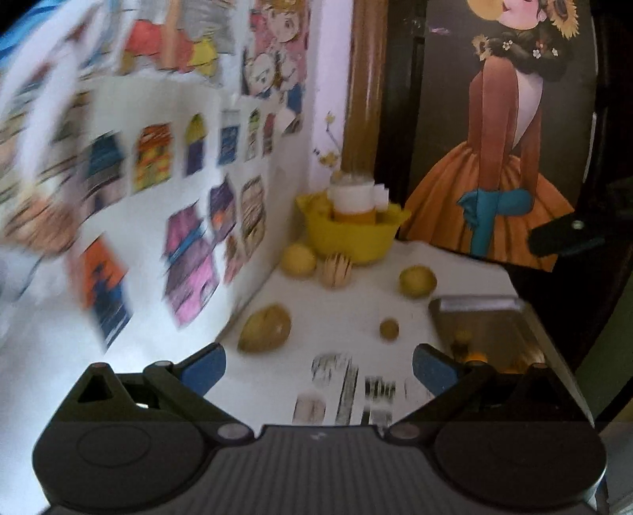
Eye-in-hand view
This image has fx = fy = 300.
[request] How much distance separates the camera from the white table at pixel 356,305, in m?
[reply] I'd estimate 0.455 m.
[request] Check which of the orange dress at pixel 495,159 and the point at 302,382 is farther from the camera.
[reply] The orange dress at pixel 495,159, it's more distant.
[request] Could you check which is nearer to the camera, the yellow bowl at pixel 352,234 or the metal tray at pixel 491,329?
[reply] I'd say the metal tray.
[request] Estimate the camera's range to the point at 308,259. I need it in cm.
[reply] I'd estimate 49.4 cm.
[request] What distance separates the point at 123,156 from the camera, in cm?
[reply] Close to 15.0 cm.
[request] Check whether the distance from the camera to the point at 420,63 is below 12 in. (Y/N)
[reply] N.
